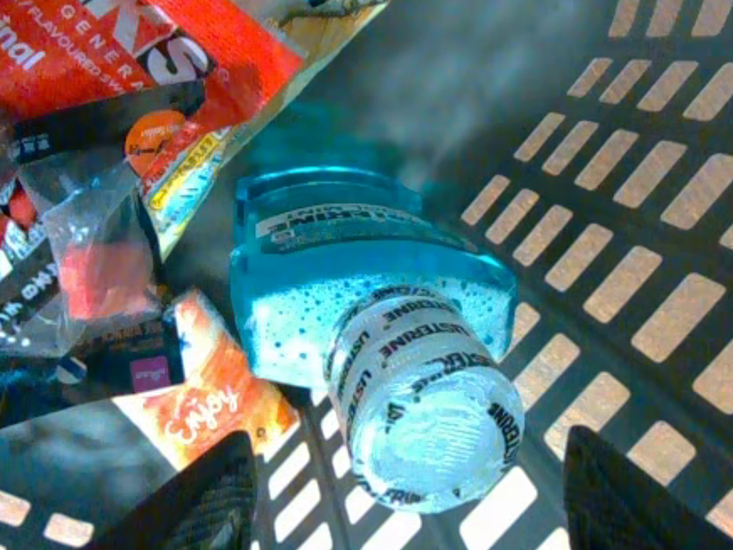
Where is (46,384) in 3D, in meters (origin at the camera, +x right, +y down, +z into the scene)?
(-0.117, 0.040, 0.210)

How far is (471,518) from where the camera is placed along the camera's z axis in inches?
6.44

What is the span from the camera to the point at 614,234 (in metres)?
0.173

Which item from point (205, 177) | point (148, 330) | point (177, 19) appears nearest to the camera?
point (177, 19)

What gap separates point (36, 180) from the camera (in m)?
0.154

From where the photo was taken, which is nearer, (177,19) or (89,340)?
(177,19)

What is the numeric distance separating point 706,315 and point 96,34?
18.5 centimetres

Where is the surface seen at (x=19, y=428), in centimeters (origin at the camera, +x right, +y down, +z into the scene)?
(-15.7, 6.9, 26.1)

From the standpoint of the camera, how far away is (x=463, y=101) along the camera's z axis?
0.244 meters

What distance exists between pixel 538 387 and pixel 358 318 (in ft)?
0.231

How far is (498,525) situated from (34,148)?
167 mm

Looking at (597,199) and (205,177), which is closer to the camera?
(597,199)

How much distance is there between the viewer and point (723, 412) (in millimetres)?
119

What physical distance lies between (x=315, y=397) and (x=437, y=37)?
0.549 ft

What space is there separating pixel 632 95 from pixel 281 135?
14.3cm

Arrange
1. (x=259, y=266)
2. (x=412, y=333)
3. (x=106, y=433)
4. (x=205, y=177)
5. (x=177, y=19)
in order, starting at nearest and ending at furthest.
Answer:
(x=412, y=333) → (x=259, y=266) → (x=177, y=19) → (x=205, y=177) → (x=106, y=433)

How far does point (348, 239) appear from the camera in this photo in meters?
0.147

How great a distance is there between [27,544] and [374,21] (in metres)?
0.262

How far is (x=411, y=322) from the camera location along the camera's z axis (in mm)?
122

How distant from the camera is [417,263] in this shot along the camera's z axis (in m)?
0.142

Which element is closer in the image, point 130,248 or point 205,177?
point 130,248

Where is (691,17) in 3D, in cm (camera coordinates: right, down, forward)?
(11.8, -9.4, 18.6)

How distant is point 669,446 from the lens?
0.412 feet
